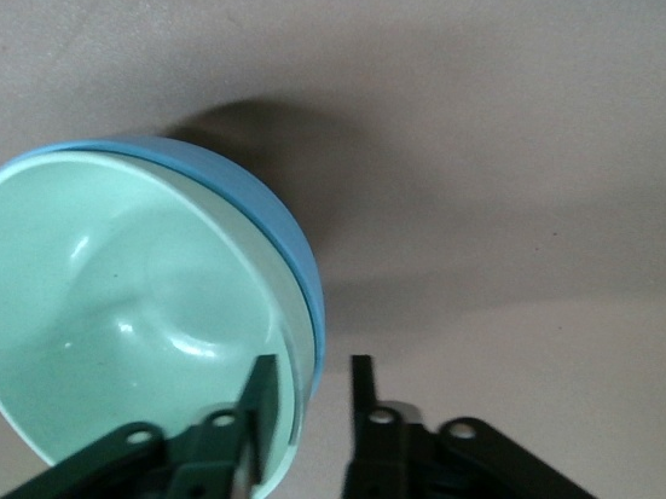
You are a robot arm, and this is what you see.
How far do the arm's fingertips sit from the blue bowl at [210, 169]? 0.081m
